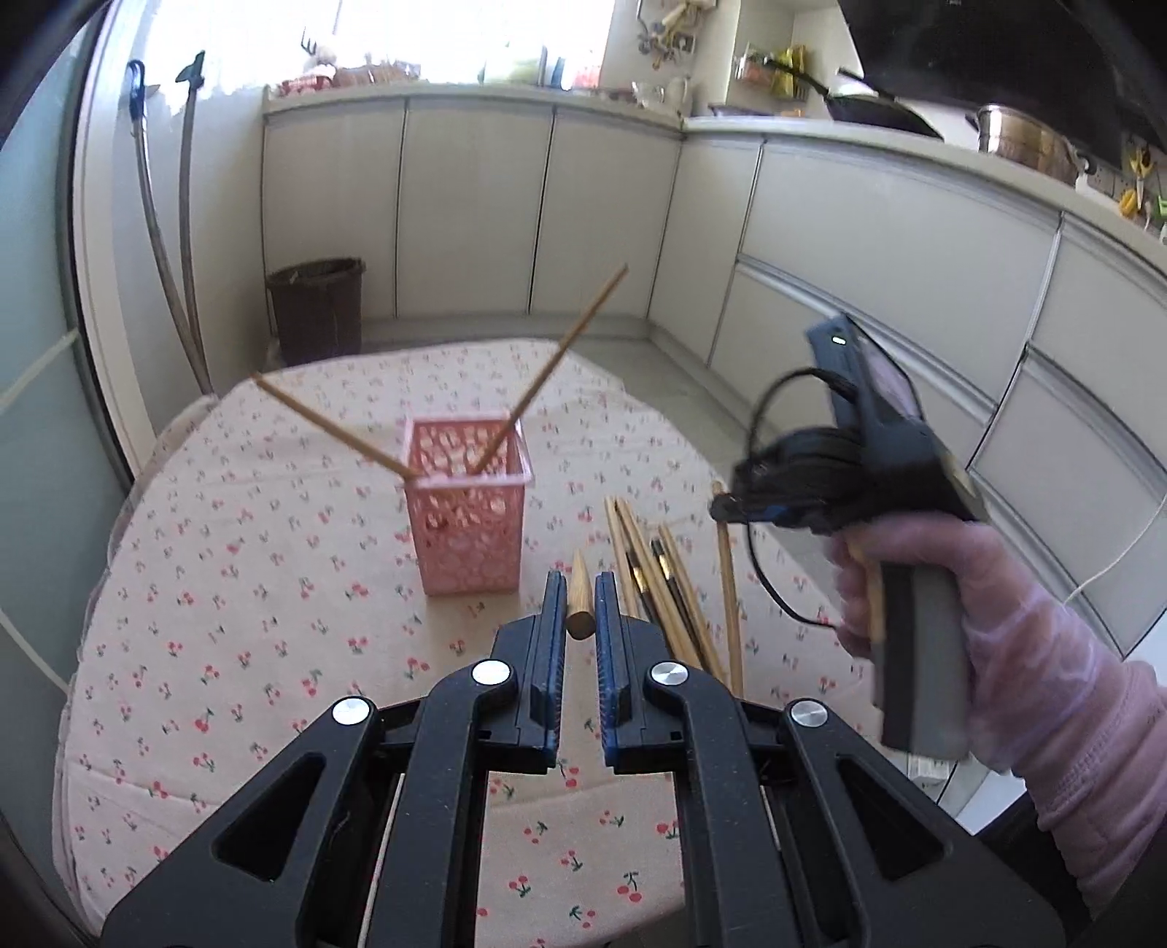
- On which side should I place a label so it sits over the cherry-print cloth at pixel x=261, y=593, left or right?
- left
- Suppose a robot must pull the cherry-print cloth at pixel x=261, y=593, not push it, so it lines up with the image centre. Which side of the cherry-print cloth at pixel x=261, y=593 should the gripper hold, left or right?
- right
